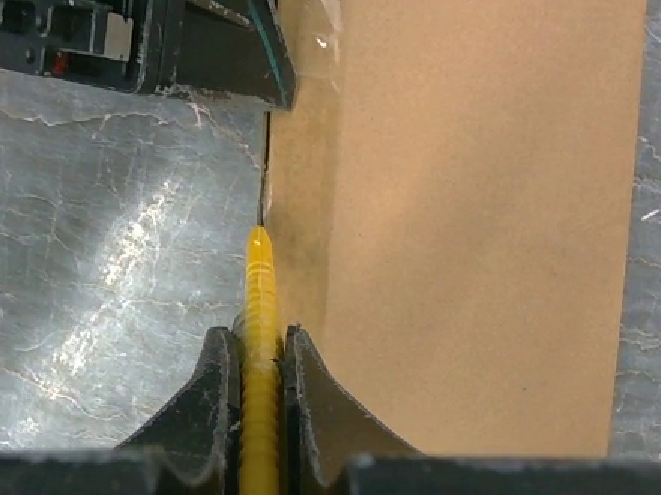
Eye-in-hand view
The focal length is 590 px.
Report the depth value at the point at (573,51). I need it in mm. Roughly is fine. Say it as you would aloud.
two hundred twenty-two millimetres
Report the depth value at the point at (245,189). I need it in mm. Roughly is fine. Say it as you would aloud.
two hundred forty-three millimetres
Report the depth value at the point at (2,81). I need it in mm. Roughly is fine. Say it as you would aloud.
two hundred thirty-five millimetres
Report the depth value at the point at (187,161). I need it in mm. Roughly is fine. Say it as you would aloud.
two hundred forty-one millimetres
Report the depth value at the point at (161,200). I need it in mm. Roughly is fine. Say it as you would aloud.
two hundred forty-one millimetres
